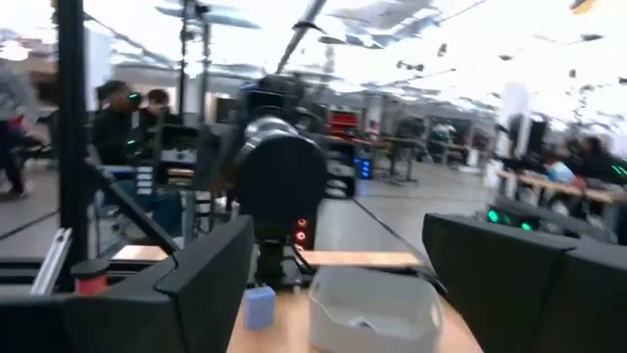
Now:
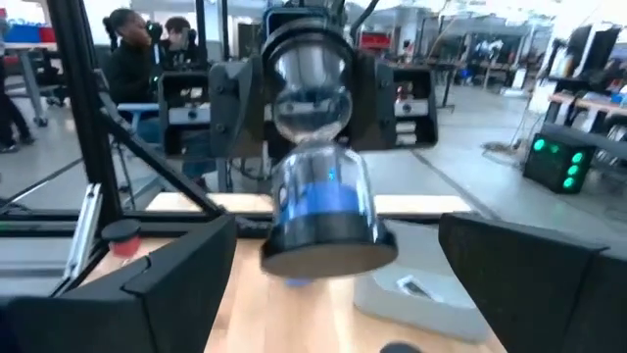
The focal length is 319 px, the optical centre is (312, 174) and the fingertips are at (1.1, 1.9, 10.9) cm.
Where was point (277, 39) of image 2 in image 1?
[252, 111]
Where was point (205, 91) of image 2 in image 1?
[194, 140]
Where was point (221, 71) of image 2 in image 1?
[207, 128]
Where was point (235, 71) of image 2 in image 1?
[219, 129]
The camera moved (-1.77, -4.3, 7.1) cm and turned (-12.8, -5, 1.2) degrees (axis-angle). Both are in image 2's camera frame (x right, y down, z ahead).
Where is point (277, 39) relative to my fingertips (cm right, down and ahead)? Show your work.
Match in image 1: (252, 111)
Lens distortion: small
Corrected for the turn = (252, 111) rotated by (12.8, 5, -1.2) degrees = (275, 35)
Shift in y = 35 - 39 = -4 px, too small to triangulate
Depth ≈ 14.8 cm
Right of the camera = (x - centre x) * depth / focal length = (277 - 312) * 14.8 / 319 = -1.6 cm
Down from the camera = (y - centre y) * depth / focal length = (39 - 174) * 14.8 / 319 = -6.3 cm
Offset = (right, down, depth) - fingertips = (-1.6, -6.3, 14.8) - (1.1, 1.9, 10.9) = (-2.7, -8.2, 3.9) cm
Is that point where the fingertips would close? no
